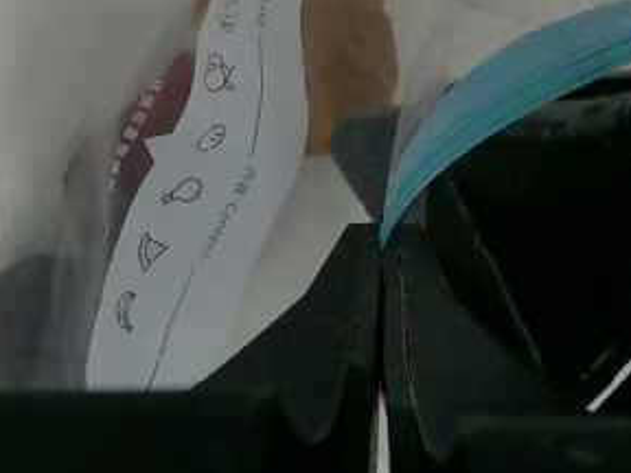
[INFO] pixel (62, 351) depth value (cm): 26.5
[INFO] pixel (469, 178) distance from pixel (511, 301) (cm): 2.3
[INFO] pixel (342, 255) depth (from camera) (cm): 12.7
